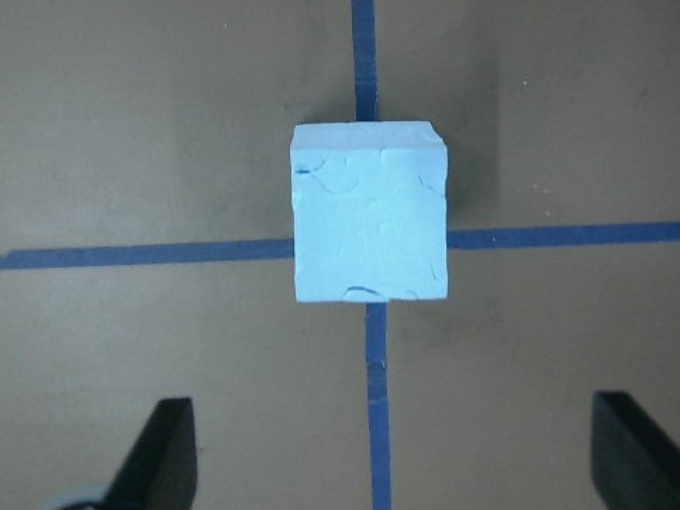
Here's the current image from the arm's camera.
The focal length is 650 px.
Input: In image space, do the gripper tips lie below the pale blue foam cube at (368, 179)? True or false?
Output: true
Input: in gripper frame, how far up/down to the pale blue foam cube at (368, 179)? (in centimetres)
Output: 5 centimetres up
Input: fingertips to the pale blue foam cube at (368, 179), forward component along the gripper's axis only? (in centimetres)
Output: approximately 9 centimetres
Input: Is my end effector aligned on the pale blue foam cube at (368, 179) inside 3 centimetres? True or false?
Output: false
